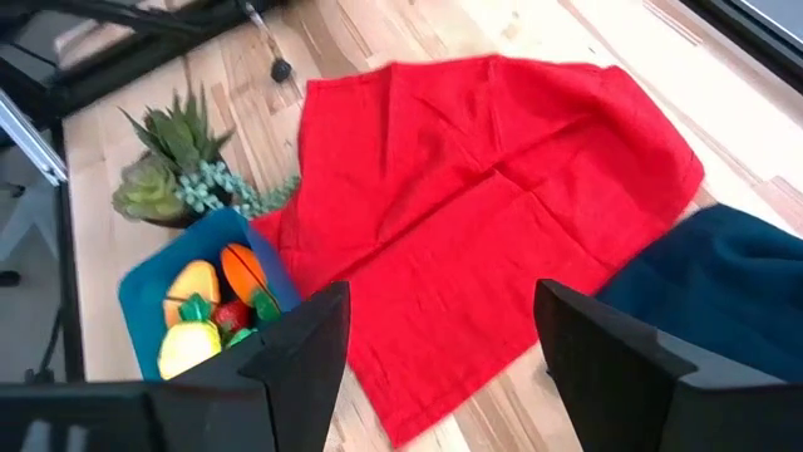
<question>Seen through the back of a slide of this image, which side holds the navy cloth at [709, 286], right or left?</question>
<answer>left</answer>
<question>Sliding the navy cloth at [709, 286] straight sideways out of the frame, which way is the longer trip, left or right?</question>
<answer>left</answer>
